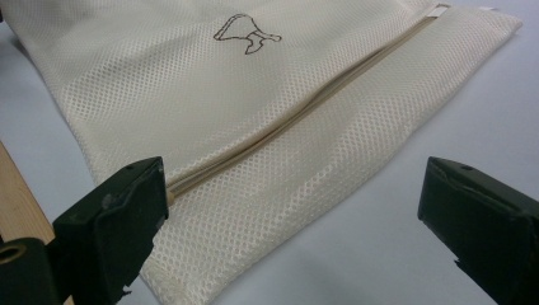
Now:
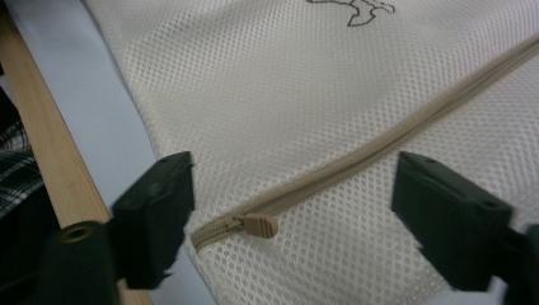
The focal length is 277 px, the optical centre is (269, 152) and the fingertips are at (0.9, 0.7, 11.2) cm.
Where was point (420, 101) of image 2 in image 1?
[295, 101]
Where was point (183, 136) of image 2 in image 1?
[111, 150]
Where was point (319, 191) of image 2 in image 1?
[215, 174]
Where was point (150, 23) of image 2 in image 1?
[83, 67]
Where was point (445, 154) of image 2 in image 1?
[310, 135]
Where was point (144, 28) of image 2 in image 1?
[78, 72]
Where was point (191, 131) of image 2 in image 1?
[117, 146]
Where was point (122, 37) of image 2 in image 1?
[60, 80]
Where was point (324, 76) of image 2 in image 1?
[226, 92]
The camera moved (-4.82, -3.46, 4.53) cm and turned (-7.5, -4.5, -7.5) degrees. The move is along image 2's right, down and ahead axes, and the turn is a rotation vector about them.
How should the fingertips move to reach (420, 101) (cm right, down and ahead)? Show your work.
In image 1: (295, 101)
Lens distortion: small
Without the rotation = (295, 101) rotated by (7.5, 4.5, 7.5) degrees = (328, 67)
Disparity in x = 328 − 420 = -92 px
Pixels from centre = 328 − 269 = 59 px
Depth = (focal length × move right − pixels from centre × move ahead) / disparity = (277 × (-4.82) − 59 × 4.53) / (-92) = (-1335.14 − 267.27) / (-92) = -1602.41 / (-92) = 17.4 cm
Right of the camera = (x − centre x) × depth / focal length = (420 − 269) × 17.4 / 277 = 9.5 cm
Down from the camera = (y − centre y) × depth / focal length = (101 − 152) × 17.4 / 277 = -3.2 cm
Offset = (right, down, depth) − fingertips = (9.5, -3.2, 17.4) − (0.9, 0.7, 11.2) = (8.6, -3.9, 6.2) cm
Between the fingers? no
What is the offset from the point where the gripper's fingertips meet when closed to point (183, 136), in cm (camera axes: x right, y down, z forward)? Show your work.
In image 1: (111, 150)
Lens distortion: small
Without the rotation = (111, 150) rotated by (7.5, 4.5, 7.5) degrees = (141, 96)
Disparity in x = 141 − 183 = -42 px
Pixels from centre = 141 − 269 = -128 px
Depth = (focal length × move right − pixels from centre × move ahead) / disparity = (277 × (-4.82) − (-128) × 4.53) / (-42) = (-1335.14 − (-579.84)) / (-42) = -755.3 / (-42) = 18.0 cm
Right of the camera = (x − centre x) × depth / focal length = (183 − 269) × 18.0 / 277 = -5.6 cm
Down from the camera = (y − centre y) × depth / focal length = (136 − 152) × 18.0 / 277 = -1.0 cm
Offset = (right, down, depth) − fingertips = (-5.6, -1.0, 18.0) − (0.9, 0.7, 11.2) = (-6.5, -1.7, 6.8) cm
Between the fingers? no
